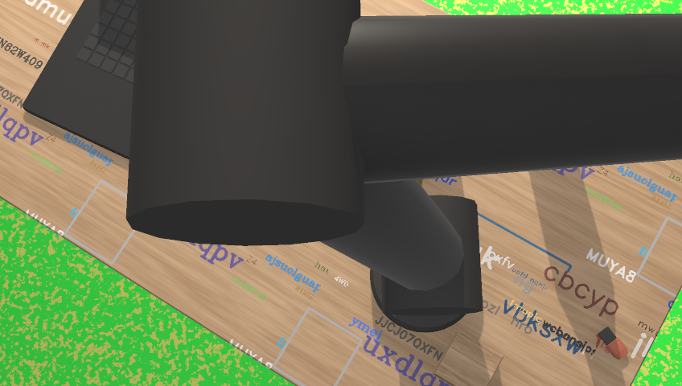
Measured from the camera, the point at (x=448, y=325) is 0.876 m away.
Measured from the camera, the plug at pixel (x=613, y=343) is 0.880 m away.
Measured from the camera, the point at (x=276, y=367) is 0.909 m away.
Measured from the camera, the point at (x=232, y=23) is 0.290 m away.
